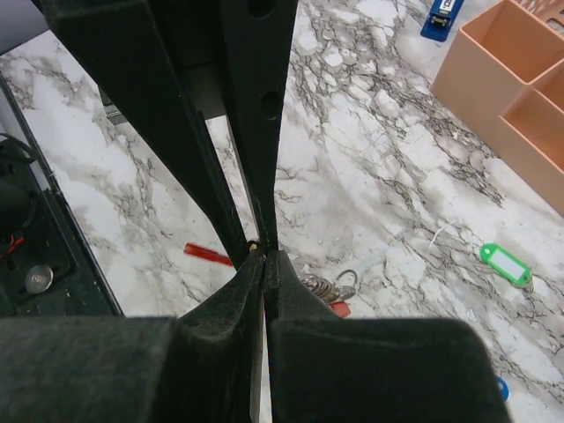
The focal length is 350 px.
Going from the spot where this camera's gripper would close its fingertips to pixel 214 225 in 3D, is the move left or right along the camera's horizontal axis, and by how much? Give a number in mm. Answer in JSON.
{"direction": "left", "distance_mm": 20}

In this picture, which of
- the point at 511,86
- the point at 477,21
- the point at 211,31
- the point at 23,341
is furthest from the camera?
the point at 477,21

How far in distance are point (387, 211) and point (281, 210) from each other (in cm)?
11.0

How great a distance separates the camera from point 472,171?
367 mm

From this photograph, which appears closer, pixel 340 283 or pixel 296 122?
pixel 340 283

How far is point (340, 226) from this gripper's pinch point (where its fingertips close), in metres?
0.219

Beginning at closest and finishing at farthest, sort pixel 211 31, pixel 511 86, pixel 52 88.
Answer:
pixel 211 31, pixel 511 86, pixel 52 88

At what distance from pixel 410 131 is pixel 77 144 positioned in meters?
0.393

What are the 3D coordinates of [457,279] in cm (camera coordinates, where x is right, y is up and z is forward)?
(16.8, -6.4, 33.2)

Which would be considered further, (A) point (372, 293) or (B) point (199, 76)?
(A) point (372, 293)

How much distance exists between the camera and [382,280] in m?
0.337

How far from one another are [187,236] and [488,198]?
1.039ft

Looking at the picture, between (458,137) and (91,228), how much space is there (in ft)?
1.368

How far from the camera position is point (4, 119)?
17.19 inches

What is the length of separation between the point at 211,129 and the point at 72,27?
343 mm

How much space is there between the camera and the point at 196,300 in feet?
1.131

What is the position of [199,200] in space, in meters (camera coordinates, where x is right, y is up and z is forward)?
(-0.030, 0.005, 0.125)

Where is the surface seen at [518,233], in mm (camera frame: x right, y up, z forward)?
(234, -20, 342)

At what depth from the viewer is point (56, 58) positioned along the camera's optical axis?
0.464 m

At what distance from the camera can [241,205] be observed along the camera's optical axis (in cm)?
37.4

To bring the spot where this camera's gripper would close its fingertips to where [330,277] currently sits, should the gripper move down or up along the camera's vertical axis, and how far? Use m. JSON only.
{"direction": "down", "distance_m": 0.045}

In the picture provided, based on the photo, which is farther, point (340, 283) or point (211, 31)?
point (340, 283)

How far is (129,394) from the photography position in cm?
3.0

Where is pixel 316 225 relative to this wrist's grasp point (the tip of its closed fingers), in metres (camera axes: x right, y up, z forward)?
(0.041, 0.006, 0.211)

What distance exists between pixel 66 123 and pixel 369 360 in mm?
500

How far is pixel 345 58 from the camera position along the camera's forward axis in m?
0.427

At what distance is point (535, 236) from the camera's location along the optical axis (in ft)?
1.115
